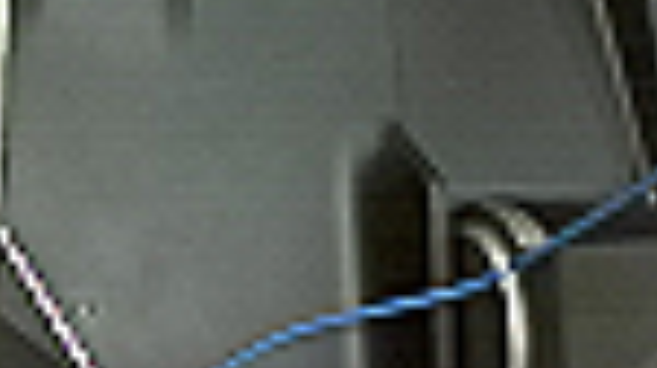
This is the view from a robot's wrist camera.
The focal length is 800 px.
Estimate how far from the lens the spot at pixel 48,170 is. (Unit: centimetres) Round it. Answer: Roughly 41 centimetres
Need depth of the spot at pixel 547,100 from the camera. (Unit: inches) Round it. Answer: Roughly 22 inches
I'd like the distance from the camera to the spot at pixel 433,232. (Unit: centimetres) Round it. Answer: Roughly 41 centimetres
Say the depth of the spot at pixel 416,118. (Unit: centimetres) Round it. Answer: Roughly 52 centimetres
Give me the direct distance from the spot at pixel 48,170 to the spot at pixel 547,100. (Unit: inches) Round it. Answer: Roughly 13 inches
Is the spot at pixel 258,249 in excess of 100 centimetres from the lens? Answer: Nope
